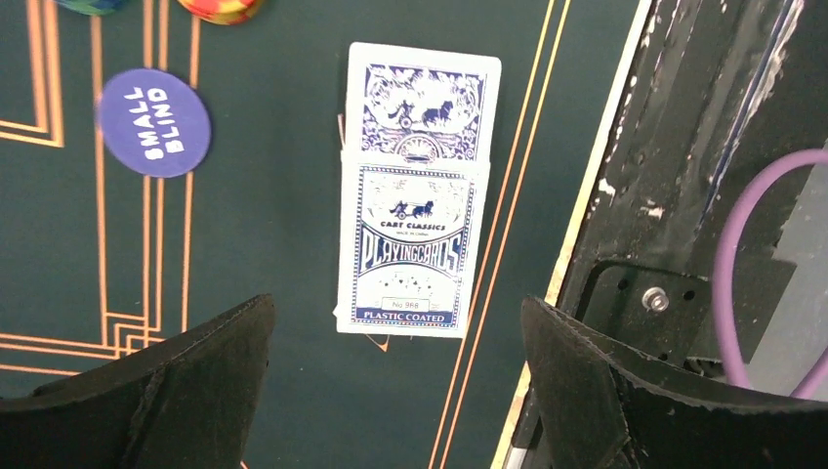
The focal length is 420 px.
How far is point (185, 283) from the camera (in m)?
0.213
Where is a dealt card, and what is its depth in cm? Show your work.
Position in the image: (421, 103)
Edges: (347, 97), (494, 114)
Span in pixels = √((494 - 347)² + (114 - 97)²) = 148 px
Real span ≈ 6.3 cm
Distance from the camera = focal length · real span / span in pixels = 420 · 6.3 / 148 = 17.9 cm
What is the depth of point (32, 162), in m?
0.189
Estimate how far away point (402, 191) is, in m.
0.188
